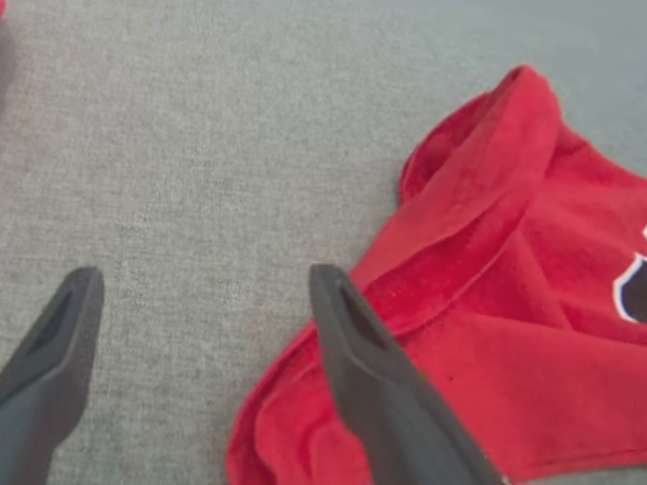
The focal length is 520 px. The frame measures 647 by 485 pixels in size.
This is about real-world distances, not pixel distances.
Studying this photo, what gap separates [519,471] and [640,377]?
46mm

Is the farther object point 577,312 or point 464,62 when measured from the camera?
point 464,62

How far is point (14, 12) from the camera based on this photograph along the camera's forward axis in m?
0.234

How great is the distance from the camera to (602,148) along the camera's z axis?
295 millimetres

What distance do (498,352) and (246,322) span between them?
0.248ft

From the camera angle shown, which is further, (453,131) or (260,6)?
(260,6)

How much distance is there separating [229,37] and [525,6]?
59.8 cm

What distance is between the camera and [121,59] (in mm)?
230

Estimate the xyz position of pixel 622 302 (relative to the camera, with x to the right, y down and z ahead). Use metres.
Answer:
(0.108, 0.022, 0.214)

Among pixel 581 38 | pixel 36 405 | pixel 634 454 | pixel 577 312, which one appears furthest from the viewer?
pixel 581 38

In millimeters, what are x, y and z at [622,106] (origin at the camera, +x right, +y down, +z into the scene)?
(171, -80, 339)

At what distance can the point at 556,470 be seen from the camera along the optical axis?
0.166 m

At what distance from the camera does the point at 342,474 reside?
14.3cm

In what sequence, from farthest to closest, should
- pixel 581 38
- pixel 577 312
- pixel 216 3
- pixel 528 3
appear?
pixel 528 3 > pixel 581 38 > pixel 216 3 > pixel 577 312

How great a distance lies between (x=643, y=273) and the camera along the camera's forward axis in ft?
0.735

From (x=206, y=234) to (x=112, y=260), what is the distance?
0.034m

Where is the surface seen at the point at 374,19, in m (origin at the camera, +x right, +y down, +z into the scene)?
(0.031, -0.141, 0.340)

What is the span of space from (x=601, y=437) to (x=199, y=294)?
0.126 m

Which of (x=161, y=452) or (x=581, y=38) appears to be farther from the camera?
(x=581, y=38)

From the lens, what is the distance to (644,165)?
0.971 feet

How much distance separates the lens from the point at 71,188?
0.567 ft

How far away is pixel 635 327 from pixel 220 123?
0.552ft

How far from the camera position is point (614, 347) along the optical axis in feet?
0.572
